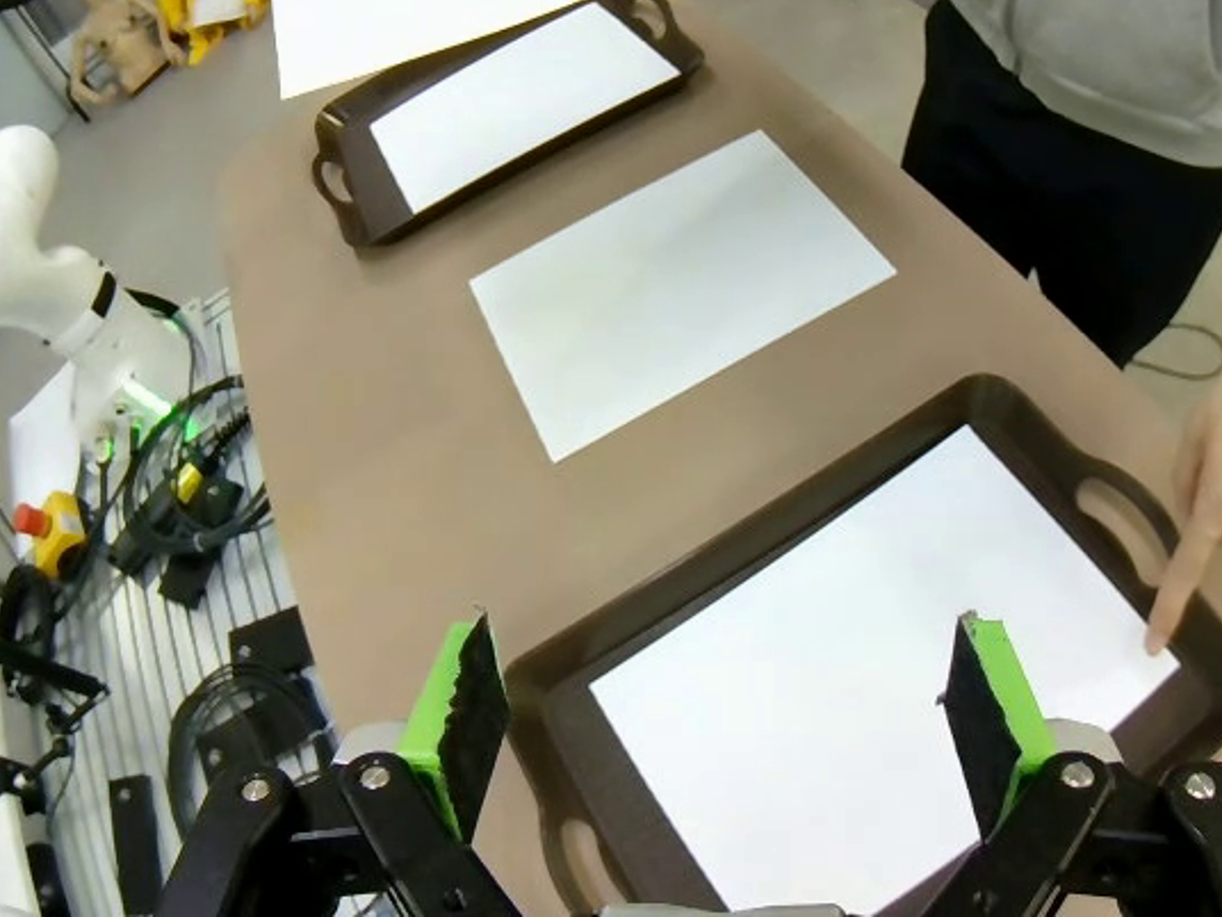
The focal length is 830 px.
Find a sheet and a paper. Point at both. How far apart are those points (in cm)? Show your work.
Sheet: pixel (548, 83), depth ~ 81.6 cm
Paper: pixel (644, 299), depth ~ 64.7 cm
Offset in the image plane ~ 28.1 cm
Depth offset = 81.6 - 64.7 = 16.9 cm
Distance = sqrt(offset in the image plane**2 + depth offset**2) = sqrt(28.1**2 + 16.9**2) = 32.8 cm
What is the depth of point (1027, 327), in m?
0.577
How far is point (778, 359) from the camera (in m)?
0.598
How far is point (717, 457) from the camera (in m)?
0.565
